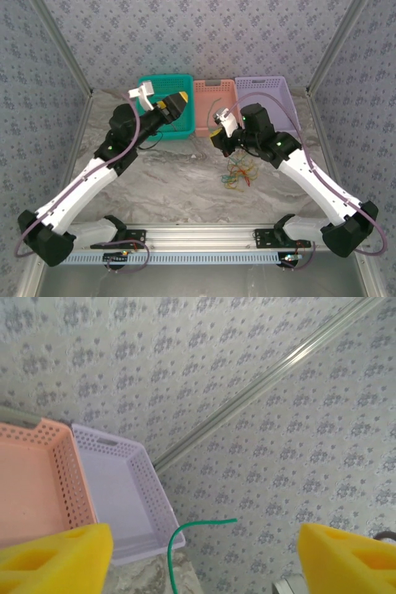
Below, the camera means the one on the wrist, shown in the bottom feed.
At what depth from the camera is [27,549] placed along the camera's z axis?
71 mm

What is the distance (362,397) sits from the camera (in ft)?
2.213

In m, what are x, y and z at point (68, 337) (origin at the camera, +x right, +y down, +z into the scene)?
(-0.248, -0.204, 0.449)

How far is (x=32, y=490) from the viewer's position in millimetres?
475

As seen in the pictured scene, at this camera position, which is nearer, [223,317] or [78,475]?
[78,475]

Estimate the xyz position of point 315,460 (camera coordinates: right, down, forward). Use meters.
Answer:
(0.332, 0.043, 0.699)

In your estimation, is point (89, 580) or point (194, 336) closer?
point (89, 580)

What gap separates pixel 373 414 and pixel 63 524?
800 millimetres

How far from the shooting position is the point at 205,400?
2.585ft

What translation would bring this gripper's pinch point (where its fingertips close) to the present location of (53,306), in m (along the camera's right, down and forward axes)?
(-0.249, -0.267, 0.308)

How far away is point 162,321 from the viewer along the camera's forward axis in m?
0.507

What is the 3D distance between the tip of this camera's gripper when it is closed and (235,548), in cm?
73.1

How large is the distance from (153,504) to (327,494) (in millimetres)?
490

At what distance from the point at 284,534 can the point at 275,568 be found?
0.318ft

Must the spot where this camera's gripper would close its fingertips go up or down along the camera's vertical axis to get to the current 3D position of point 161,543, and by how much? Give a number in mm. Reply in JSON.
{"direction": "down", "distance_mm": 232}

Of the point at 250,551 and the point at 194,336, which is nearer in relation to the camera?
the point at 194,336

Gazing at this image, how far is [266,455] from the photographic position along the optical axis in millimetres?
775

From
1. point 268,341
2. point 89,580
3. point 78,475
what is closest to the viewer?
point 89,580

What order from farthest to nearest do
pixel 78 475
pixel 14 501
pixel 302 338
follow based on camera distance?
pixel 302 338
pixel 78 475
pixel 14 501

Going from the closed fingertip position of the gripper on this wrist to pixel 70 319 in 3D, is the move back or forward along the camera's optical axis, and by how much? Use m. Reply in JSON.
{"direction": "forward", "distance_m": 0.335}

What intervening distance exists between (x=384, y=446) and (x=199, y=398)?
0.526 m

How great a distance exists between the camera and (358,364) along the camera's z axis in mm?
697

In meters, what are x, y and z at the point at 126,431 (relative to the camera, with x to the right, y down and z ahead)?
(-0.226, -0.044, 0.742)

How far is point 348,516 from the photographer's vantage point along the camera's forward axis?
2.066ft

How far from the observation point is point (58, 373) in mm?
497

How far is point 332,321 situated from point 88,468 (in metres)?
0.829

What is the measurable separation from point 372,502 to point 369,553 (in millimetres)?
674
